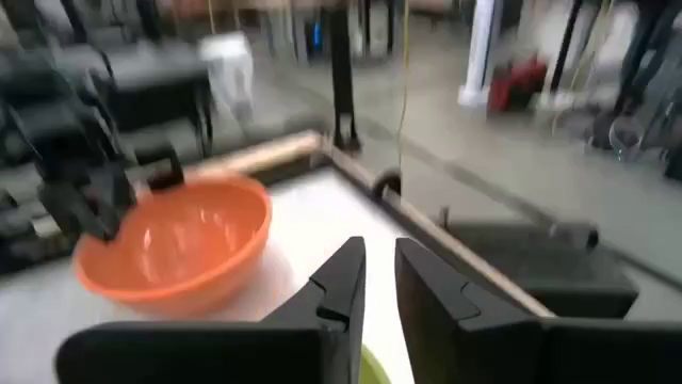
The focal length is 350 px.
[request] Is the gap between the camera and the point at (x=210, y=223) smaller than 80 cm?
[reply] Yes
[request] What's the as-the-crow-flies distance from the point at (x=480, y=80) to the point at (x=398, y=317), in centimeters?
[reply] 336.5 cm
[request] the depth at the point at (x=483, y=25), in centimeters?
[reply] 303.7 cm
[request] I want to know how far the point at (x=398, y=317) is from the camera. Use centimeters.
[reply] 44.2 cm
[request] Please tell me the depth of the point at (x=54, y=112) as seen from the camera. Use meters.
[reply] 0.335 m
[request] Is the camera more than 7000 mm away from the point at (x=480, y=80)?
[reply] No
